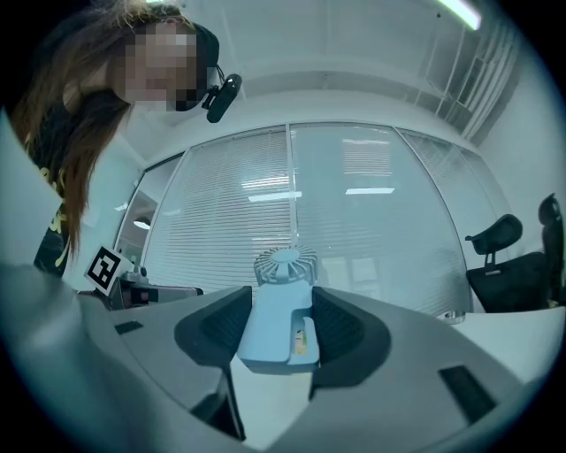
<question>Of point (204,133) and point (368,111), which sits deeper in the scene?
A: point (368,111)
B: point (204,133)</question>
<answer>B</answer>
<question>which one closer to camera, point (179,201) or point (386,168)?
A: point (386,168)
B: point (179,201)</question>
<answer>A</answer>
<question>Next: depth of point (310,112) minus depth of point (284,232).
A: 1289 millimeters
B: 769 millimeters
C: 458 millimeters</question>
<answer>C</answer>
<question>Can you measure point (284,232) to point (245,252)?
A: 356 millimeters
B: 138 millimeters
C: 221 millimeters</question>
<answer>C</answer>
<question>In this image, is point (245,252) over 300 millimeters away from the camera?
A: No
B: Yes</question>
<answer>B</answer>
